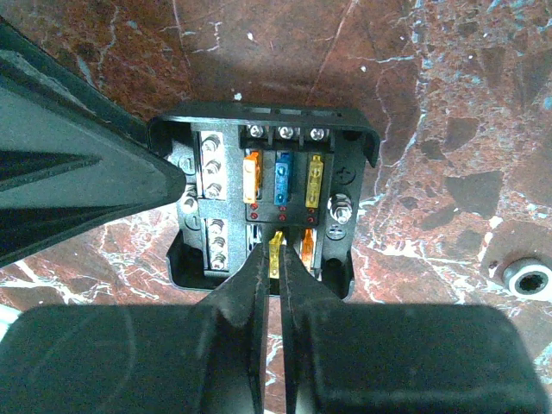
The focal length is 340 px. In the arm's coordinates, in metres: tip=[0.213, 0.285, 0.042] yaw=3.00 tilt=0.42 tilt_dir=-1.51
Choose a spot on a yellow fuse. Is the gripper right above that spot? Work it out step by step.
Yellow fuse: pixel (316, 166)
Going straight down, the gripper lands at: (267, 243)
Offset right in the image ≈ 0.021 m
Offset up in the image ≈ 0.039 m
Image right, in the arm's axes = (cos(yaw), sin(yaw)) = (cos(3.00), sin(3.00)) = (-0.990, 0.141)
Image up, in the arm's axes = (-sin(yaw), cos(yaw)) = (-0.141, -0.990)
Move = offset right × image right + offset up × image up = 0.021 × (-0.990, 0.141) + 0.039 × (-0.141, -0.990) = (-0.026, -0.036) m
New position = tip + move = (0.213, 0.285) + (-0.026, -0.036) = (0.187, 0.249) m
Distance to move = √((-0.026)² + (-0.036)²) = 0.044 m
Lined up (within 0.02 m)? 0.044 ≥ 0.02, so no
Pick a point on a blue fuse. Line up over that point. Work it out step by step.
Blue fuse: pixel (282, 168)
Going straight down, the gripper lands at: (267, 243)
Offset right in the image ≈ 0.008 m
Offset up in the image ≈ 0.037 m
Image right, in the arm's axes = (cos(yaw), sin(yaw)) = (cos(3.00), sin(3.00)) = (-0.990, 0.141)
Image up, in the arm's axes = (-sin(yaw), cos(yaw)) = (-0.141, -0.990)
Move = offset right × image right + offset up × image up = 0.008 × (-0.990, 0.141) + 0.037 × (-0.141, -0.990) = (-0.013, -0.036) m
New position = tip + move = (0.213, 0.285) + (-0.013, -0.036) = (0.200, 0.249) m
Distance to move = √((-0.013)² + (-0.036)²) = 0.038 m
Lined up to begin with (within 0.02 m)? 0.038 ≥ 0.02, so no
